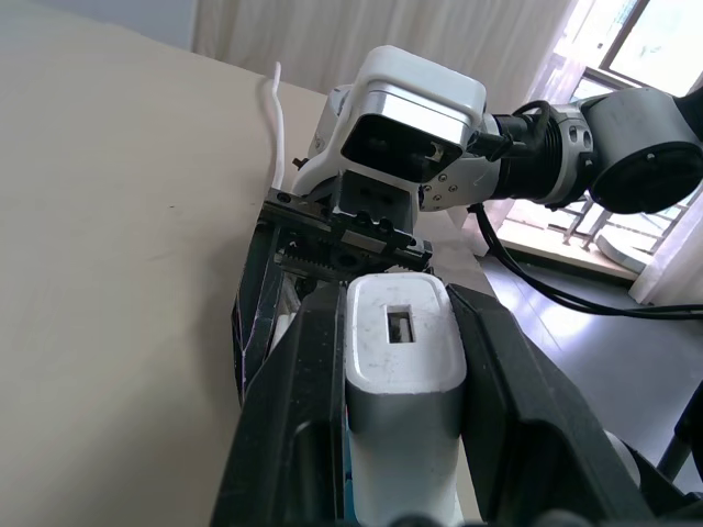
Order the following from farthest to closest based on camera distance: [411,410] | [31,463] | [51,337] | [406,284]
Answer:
[51,337] → [31,463] → [406,284] → [411,410]

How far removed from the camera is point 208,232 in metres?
0.26

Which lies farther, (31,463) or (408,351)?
(31,463)

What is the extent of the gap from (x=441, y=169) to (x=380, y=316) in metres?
0.10

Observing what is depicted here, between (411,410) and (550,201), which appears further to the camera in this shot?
(550,201)

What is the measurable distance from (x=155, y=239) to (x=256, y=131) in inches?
8.25

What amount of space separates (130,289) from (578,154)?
265 mm

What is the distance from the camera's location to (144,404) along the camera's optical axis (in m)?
0.16

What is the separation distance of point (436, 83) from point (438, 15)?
1438mm

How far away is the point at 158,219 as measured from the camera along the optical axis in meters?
0.25

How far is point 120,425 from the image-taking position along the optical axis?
0.15 meters

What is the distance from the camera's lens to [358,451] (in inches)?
3.30

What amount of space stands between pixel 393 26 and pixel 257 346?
4.718ft

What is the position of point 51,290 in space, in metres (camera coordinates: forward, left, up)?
(0.187, 0.131, -0.011)

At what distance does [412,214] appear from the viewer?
0.619ft

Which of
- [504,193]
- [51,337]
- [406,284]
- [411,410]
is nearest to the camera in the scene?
[411,410]

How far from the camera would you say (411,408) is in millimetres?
75

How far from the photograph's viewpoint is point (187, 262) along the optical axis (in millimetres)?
229

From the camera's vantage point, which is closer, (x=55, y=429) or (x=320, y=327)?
(x=320, y=327)

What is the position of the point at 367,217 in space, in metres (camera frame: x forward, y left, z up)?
(0.178, -0.007, 0.020)

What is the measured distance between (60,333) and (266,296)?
8.5cm

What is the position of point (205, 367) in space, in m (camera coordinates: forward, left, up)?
(0.179, 0.060, -0.042)

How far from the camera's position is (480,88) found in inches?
6.03
